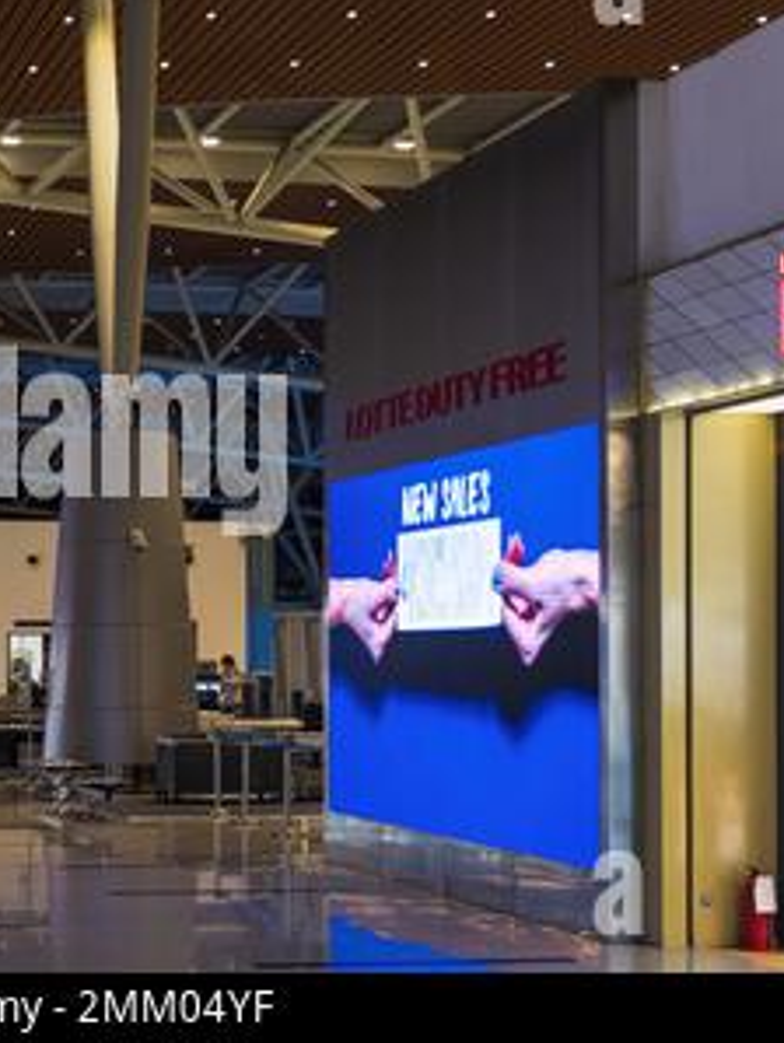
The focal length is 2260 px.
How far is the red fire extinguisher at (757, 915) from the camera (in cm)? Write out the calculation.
Edge pixels: (759, 869), (757, 952)
Real span ≈ 37.2 cm
Span in pixels = √((759 − 757)² + (952 − 869)²) = 83 px
Distance from the camera = focal length × real span ÷ span in pixels = 2260 × 37.2 ÷ 83 = 1012.9 cm
